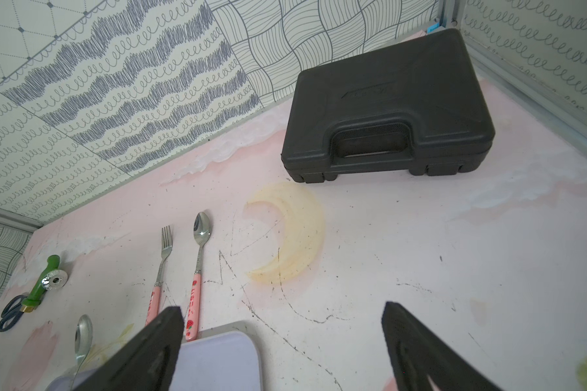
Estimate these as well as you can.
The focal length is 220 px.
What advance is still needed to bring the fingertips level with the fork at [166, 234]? About 27.7 centimeters
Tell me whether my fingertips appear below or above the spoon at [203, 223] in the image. Below
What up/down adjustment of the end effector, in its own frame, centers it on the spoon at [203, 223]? Down 12.5 centimeters
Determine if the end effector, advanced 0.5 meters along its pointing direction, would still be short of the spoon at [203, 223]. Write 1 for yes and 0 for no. 0
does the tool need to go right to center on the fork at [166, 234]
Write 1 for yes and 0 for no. 0
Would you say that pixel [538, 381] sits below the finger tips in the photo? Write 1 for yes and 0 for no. 1
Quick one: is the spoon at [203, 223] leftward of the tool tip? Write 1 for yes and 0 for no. 1
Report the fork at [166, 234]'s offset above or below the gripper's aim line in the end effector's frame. Down 16.6 centimeters
